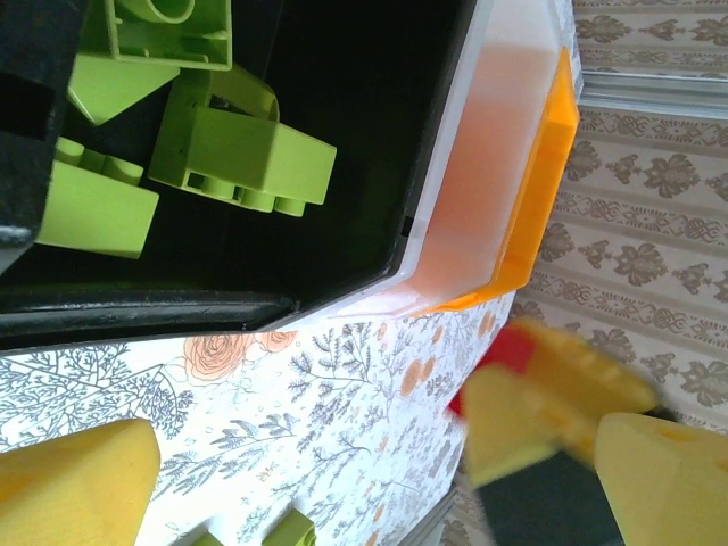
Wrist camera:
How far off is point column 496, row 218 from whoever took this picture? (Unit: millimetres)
258 millimetres
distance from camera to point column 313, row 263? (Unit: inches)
6.7 inches
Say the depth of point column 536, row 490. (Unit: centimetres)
14.0 centimetres
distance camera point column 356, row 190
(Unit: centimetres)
16.2 centimetres
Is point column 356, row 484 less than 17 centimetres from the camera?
no
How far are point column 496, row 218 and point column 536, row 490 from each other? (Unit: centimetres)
15.7 centimetres
